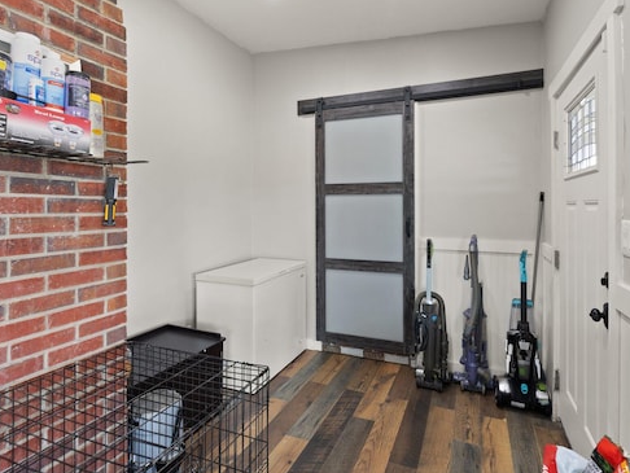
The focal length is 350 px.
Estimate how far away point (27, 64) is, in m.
1.19
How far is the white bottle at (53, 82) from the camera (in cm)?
126.2
